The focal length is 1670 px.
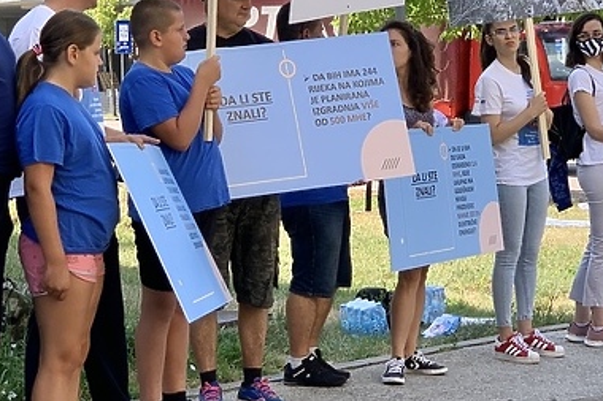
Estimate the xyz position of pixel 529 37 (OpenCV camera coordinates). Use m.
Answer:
(1.21, -0.87, 8.84)

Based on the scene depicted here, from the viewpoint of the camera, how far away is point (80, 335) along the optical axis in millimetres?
5971

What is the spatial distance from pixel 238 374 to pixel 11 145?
3202mm

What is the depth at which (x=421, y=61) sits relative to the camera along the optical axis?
28.6ft

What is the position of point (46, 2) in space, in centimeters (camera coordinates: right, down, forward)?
(-102, -79, 664)

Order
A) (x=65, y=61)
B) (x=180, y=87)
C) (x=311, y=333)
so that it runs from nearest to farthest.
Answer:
(x=65, y=61)
(x=180, y=87)
(x=311, y=333)

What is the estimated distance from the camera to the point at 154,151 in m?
6.74

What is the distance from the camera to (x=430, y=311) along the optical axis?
11.5 m

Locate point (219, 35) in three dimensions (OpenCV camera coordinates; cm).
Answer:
(-40, -80, 809)

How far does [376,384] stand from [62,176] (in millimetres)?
3185

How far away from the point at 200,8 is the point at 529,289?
34297mm

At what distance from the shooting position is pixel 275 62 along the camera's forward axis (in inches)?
317

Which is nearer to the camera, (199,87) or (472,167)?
(199,87)

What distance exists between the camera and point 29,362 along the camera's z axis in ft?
20.6

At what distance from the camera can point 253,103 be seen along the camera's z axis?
798 centimetres

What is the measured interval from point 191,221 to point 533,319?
195 inches

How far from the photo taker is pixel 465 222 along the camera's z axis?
8979mm

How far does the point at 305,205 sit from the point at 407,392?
3.62ft

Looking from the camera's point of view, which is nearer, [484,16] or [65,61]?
[65,61]

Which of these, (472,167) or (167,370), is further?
(472,167)

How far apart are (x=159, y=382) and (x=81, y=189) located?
1467 millimetres

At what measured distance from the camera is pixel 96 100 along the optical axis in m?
6.66

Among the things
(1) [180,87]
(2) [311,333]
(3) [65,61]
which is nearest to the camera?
(3) [65,61]
